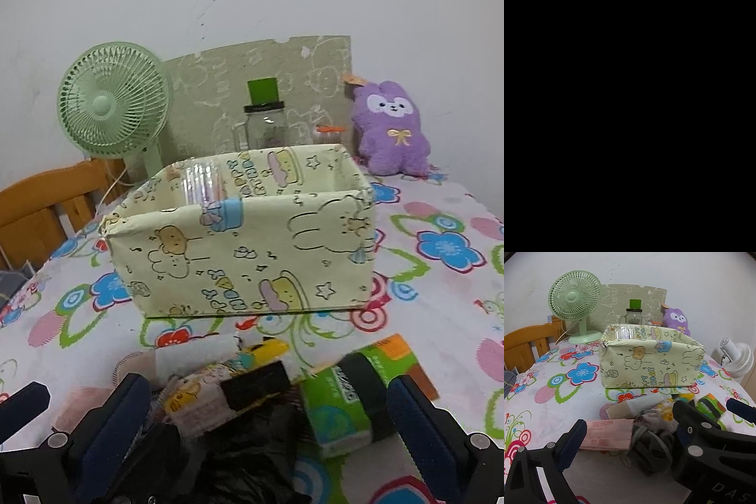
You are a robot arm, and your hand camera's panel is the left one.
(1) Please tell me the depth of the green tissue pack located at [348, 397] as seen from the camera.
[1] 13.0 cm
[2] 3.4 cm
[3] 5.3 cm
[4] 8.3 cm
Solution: 1
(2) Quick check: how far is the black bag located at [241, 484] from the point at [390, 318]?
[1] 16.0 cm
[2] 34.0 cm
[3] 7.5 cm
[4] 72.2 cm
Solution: 1
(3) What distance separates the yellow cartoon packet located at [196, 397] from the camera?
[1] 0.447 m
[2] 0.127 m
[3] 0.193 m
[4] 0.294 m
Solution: 2
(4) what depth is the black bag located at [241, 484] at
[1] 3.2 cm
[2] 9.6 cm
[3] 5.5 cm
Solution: 2
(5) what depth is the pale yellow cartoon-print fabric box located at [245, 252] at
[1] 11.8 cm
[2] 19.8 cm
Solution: 2
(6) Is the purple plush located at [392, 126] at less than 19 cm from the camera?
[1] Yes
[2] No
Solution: 2
